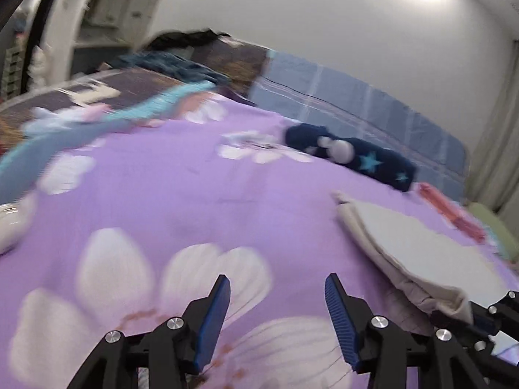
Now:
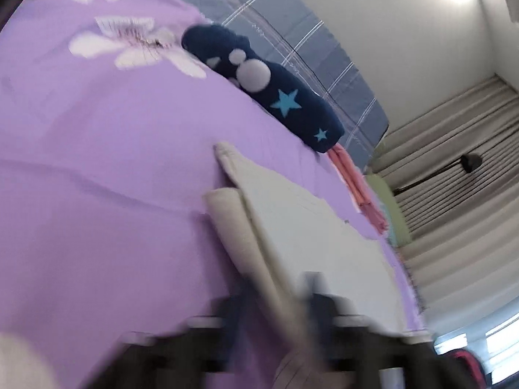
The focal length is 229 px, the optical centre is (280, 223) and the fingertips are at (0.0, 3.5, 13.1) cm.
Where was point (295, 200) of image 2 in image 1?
[388, 216]
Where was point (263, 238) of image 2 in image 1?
[370, 236]
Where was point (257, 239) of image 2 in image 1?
[367, 236]
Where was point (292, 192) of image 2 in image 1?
[386, 212]
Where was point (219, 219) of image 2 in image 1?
[345, 220]
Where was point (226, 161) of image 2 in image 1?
[342, 200]
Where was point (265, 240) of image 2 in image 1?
[371, 237]
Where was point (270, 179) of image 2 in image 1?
[370, 206]
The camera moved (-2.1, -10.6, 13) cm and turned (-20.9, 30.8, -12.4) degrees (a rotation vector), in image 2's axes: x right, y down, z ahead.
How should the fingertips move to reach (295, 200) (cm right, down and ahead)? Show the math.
In image 1: (388, 216)
Lens distortion: small
With the camera's turn undone = (388, 216) rotated by (20.9, -30.8, 12.4) degrees = (268, 141)
Disparity in y = 141 − 200 = -59 px
Pixels from centre = 141 − 223 = -82 px
Depth = (focal length × move down − pixels from centre × move ahead) / disparity = (229 × (-10.6) − (-82) × 13) / (-59) = (-2427.4 − (-1066)) / (-59) = -1361.4 / (-59) = 23.1 cm
Right of the camera = (x − centre x) × depth / focal length = (295 − 280) × 23.1 / 229 = 1.5 cm
Down from the camera = (y − centre y) × depth / focal length = (200 − 223) × 23.1 / 229 = -2.3 cm
From the fingertips = (right, down, depth) − fingertips = (1.5, -2.3, 23.1) − (0.0, 3.5, 13.1) = (1.5, -5.8, 10.0) cm
If I closed now, would that point be between the fingertips? no
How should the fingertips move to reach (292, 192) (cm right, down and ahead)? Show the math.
In image 1: (386, 212)
Lens distortion: small
With the camera's turn undone = (386, 212) rotated by (20.9, -30.8, 12.4) degrees = (267, 137)
Disparity in y = 137 − 192 = -55 px
Pixels from centre = 137 − 223 = -86 px
Depth = (focal length × move down − pixels from centre × move ahead) / disparity = (229 × (-10.6) − (-86) × 13) / (-55) = (-2427.4 − (-1118)) / (-55) = -1309.4 / (-55) = 23.8 cm
Right of the camera = (x − centre x) × depth / focal length = (292 − 280) × 23.8 / 229 = 1.2 cm
Down from the camera = (y − centre y) × depth / focal length = (192 − 223) × 23.8 / 229 = -3.2 cm
From the fingertips = (right, down, depth) − fingertips = (1.2, -3.2, 23.8) − (0.0, 3.5, 13.1) = (1.2, -6.7, 10.7) cm
If I closed now, would that point be between the fingertips? no
